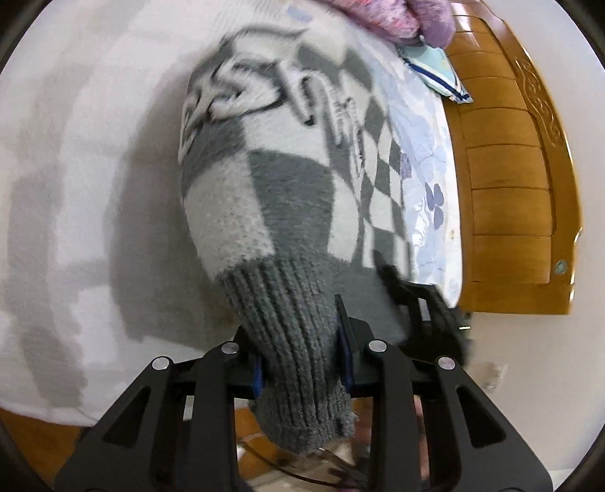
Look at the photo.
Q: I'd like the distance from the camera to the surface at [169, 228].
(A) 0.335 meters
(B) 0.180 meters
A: (B)
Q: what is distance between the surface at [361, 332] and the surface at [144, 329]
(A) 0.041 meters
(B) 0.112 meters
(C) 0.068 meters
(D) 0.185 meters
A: (D)
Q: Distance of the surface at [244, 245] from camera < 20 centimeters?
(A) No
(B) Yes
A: (B)
